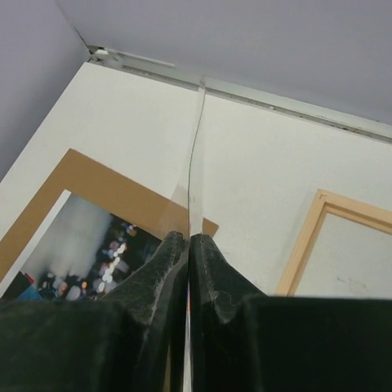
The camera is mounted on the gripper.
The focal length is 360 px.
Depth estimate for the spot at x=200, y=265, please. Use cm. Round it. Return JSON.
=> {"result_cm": 10}
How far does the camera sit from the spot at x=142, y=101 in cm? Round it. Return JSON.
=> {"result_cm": 63}
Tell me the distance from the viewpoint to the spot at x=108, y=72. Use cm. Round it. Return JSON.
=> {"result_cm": 68}
